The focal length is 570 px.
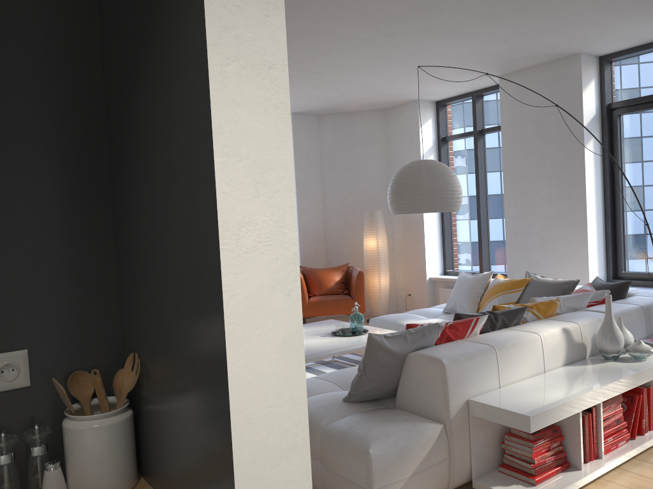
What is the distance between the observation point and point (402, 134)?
7.86 metres

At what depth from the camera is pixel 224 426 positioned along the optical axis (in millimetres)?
942

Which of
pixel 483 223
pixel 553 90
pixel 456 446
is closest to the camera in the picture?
pixel 456 446

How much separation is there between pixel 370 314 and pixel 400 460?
5.28 metres

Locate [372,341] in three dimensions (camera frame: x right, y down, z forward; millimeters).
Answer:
(235, 502, 2921)

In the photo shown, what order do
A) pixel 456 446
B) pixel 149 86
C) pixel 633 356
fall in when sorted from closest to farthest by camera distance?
pixel 149 86 < pixel 456 446 < pixel 633 356

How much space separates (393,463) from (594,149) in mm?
4550

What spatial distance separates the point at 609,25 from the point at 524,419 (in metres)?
3.88

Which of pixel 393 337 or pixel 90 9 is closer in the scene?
pixel 90 9

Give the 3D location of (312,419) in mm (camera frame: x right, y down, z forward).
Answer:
(-75, 916, 2959)

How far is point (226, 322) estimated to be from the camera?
0.92m

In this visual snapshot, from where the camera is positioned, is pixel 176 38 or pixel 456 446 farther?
pixel 456 446

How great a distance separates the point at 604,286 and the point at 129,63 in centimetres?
429

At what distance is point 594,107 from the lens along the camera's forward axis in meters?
5.85

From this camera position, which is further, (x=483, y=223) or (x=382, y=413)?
(x=483, y=223)

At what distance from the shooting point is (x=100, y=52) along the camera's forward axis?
1.37 meters

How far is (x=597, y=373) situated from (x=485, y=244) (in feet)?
13.9

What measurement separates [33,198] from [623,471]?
3176mm

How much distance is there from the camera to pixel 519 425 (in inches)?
104

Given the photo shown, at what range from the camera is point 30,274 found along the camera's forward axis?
1.29m

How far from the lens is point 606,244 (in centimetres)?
598

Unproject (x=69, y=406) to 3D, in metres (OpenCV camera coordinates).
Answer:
(-0.56, 0.35, 1.23)

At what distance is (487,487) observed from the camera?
2814mm
